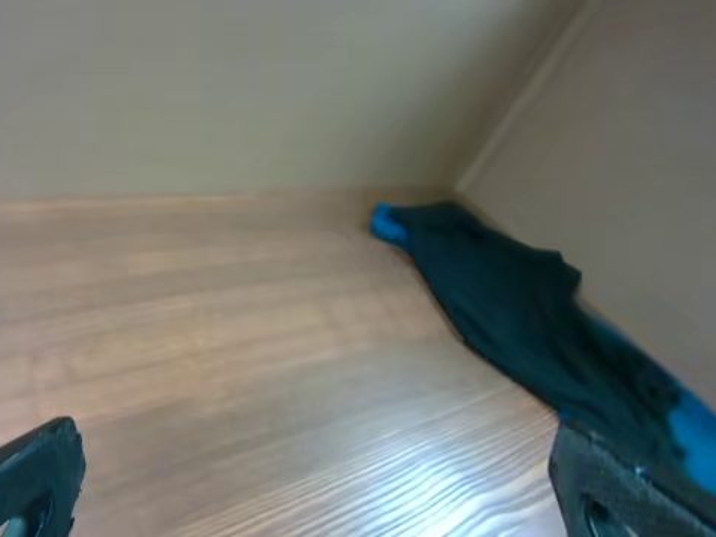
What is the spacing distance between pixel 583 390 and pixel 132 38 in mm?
789

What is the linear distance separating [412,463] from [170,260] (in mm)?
411

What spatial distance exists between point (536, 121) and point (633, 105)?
0.626 feet

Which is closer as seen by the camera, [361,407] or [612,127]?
[361,407]

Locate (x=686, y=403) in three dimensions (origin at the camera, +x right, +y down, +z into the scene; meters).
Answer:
(0.528, 0.218, 0.816)

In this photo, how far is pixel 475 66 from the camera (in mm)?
947

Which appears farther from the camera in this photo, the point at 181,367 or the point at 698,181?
the point at 698,181

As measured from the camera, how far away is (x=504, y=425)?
65.5cm

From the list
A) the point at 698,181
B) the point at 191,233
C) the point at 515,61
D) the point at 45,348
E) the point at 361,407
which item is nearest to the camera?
the point at 45,348

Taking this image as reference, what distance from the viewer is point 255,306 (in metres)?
0.653

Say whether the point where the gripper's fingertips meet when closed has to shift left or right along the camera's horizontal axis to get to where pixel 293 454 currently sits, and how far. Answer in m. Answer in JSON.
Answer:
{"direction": "left", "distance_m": 0.061}

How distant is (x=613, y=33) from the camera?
90.8cm

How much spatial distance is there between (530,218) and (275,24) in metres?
0.688

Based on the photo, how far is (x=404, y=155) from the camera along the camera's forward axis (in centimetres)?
103.4

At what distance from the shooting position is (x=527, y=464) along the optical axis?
61.8 cm

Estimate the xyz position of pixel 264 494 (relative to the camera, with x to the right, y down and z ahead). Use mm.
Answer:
(-91, 219, 461)

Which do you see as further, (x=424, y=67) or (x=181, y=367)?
(x=424, y=67)

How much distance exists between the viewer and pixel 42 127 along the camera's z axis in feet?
1.928

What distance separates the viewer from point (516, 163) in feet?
3.599

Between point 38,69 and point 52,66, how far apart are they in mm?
17

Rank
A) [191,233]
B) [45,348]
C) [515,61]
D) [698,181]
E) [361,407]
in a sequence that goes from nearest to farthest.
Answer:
[45,348], [361,407], [191,233], [698,181], [515,61]

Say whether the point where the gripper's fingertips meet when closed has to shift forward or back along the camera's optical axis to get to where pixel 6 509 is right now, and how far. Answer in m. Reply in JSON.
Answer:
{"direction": "back", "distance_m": 0.026}

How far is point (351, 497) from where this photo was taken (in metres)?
0.495

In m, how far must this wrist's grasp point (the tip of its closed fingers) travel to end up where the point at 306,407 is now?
0.483

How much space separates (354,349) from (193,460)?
0.869ft

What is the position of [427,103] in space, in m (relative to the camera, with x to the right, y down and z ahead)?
(0.132, -0.320, 0.953)

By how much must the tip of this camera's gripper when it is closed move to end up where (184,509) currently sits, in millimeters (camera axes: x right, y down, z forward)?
(-148, 183, 327)
